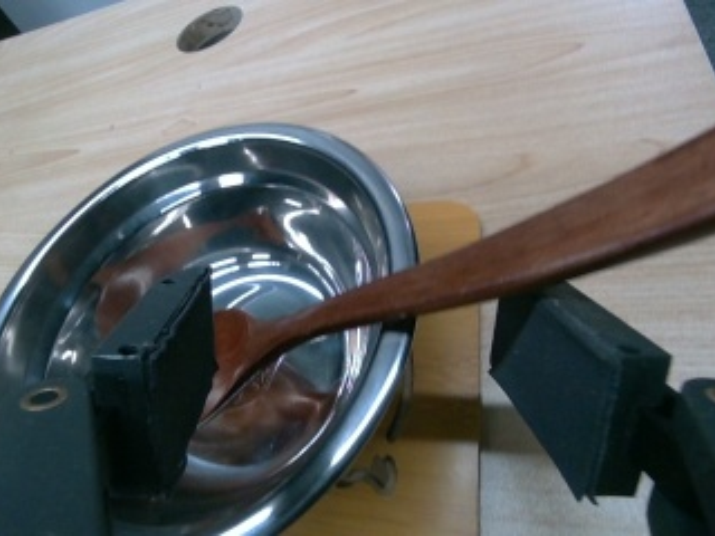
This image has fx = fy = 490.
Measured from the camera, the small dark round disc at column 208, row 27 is 0.320m away.
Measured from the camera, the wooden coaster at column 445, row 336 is 0.155m away.
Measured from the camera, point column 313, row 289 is 0.166m away.
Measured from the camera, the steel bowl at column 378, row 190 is 0.129m away.
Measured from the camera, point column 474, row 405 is 0.141m away.
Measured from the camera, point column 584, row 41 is 0.212m away.
